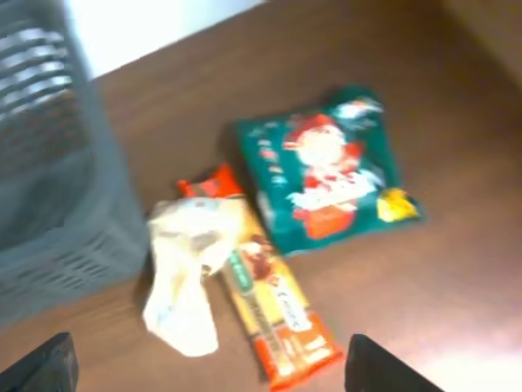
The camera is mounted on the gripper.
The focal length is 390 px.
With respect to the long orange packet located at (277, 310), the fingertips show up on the left side of the frame.
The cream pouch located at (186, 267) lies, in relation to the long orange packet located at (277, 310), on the left side of it in the image.
